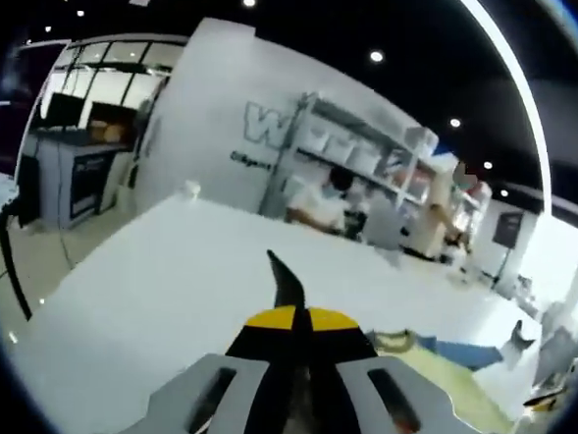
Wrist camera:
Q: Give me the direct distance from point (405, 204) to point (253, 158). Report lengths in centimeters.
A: approximately 255cm
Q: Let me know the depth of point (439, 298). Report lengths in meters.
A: approximately 0.68m
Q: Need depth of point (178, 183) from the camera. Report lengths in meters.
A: approximately 2.29m
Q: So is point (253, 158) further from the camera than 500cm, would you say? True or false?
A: false
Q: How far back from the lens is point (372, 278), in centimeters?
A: approximately 71cm
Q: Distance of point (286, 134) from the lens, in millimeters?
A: approximately 2543mm
